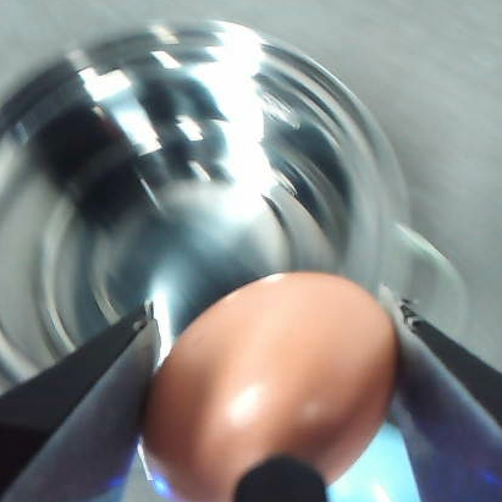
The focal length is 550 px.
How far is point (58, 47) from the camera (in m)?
0.473
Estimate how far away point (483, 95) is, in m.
0.449
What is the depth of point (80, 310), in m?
0.346
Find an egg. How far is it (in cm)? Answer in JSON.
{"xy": [282, 370], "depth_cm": 9.7}
